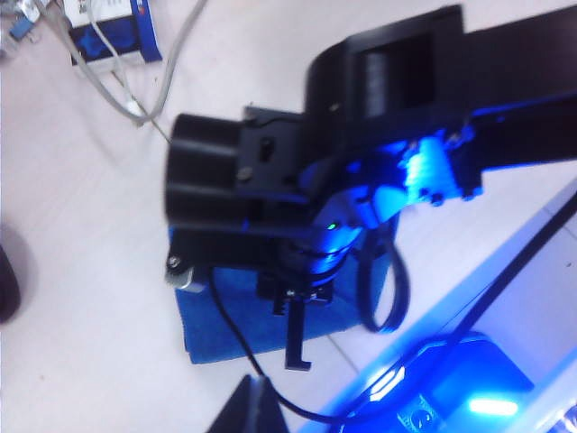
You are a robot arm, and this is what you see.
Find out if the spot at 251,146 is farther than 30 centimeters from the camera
nope
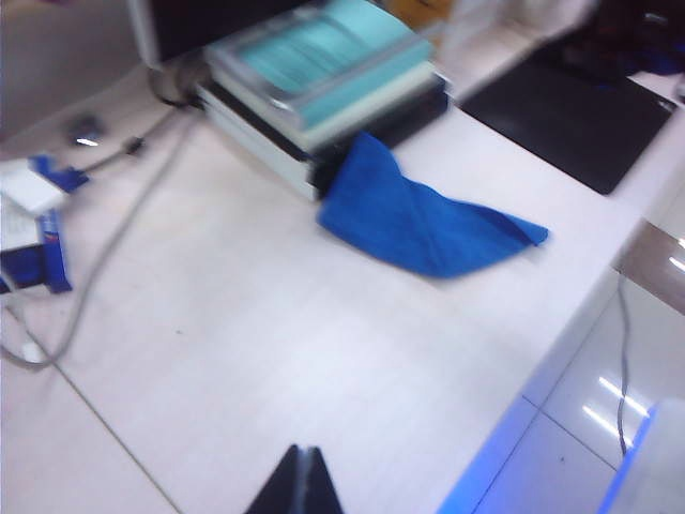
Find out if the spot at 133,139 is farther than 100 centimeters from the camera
nope
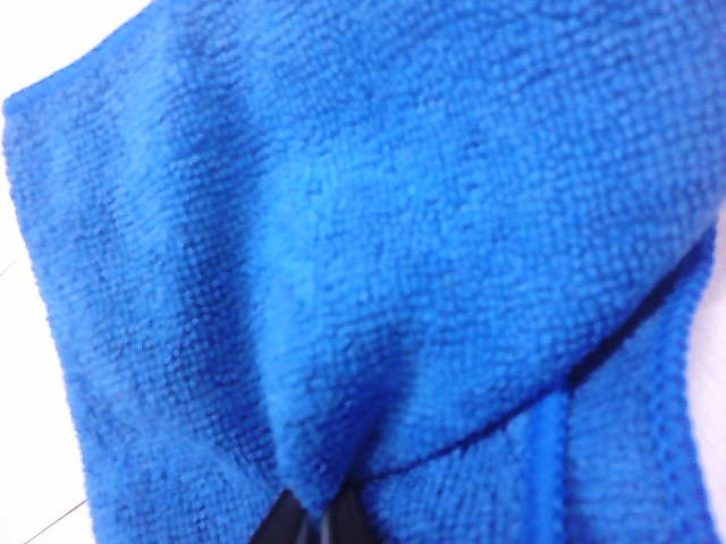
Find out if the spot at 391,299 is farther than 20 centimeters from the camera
nope
